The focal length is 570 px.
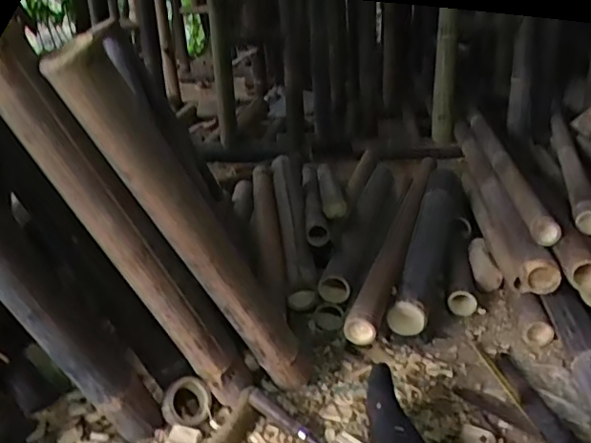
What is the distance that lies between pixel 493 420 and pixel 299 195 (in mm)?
693

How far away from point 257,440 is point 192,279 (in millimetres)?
257

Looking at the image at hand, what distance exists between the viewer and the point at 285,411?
2.850 ft

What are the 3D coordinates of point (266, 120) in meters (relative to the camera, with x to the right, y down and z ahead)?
(-0.119, -0.417, 2.373)

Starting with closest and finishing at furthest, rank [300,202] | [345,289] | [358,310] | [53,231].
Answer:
1. [53,231]
2. [358,310]
3. [345,289]
4. [300,202]

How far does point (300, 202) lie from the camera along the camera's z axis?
1.320 metres

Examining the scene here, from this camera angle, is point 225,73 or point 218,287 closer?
point 218,287

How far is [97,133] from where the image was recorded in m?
0.644

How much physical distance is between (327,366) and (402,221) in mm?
369

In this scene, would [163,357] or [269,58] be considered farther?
[269,58]

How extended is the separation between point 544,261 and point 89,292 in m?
0.739

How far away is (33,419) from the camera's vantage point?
0.896 metres

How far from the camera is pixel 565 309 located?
100.2 centimetres

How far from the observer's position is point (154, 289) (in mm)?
764

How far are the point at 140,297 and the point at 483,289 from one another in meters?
0.724

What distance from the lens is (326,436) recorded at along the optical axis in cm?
82.6

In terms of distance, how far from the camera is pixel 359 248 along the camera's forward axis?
1251 millimetres

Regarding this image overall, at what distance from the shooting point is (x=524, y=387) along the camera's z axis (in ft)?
2.988

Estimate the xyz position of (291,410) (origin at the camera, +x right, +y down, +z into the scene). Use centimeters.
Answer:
(-0.6, 28.9, 87.8)

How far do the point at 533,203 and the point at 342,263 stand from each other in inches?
16.22

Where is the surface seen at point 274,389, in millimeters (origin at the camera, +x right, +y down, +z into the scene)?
(-35, 276, 945)

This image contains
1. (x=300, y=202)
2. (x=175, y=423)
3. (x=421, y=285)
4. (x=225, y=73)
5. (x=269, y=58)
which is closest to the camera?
(x=175, y=423)

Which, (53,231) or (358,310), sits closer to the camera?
(53,231)
